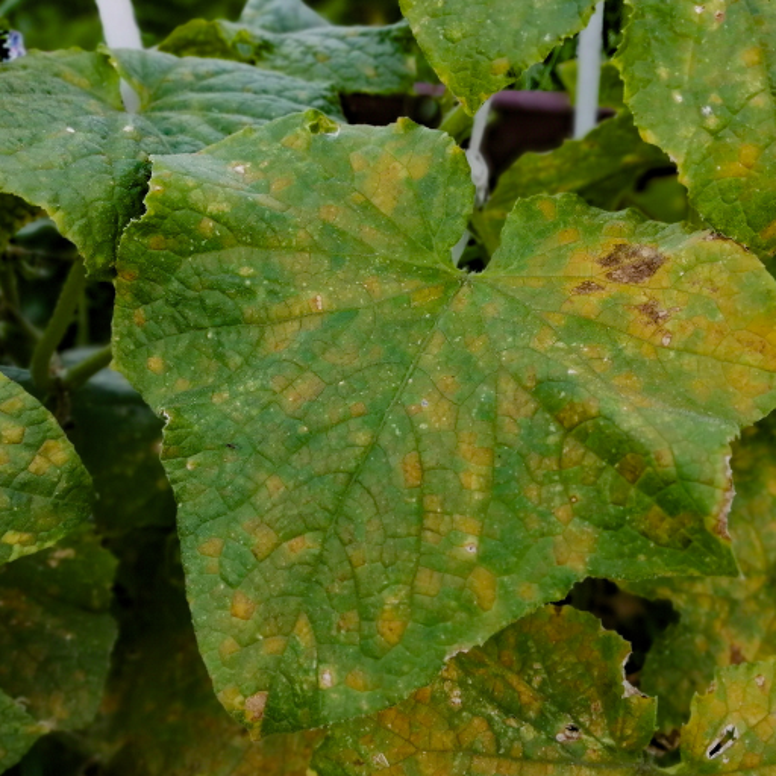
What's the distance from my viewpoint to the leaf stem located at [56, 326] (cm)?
43.2 centimeters.

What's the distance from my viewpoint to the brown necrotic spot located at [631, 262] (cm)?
35.1 centimeters.

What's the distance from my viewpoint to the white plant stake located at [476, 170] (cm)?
41.8 centimeters.

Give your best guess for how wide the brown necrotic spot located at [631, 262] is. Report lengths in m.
0.009 meters.

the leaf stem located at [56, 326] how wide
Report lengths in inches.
0.2 inches.

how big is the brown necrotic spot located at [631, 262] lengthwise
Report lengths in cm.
1.6 centimeters.

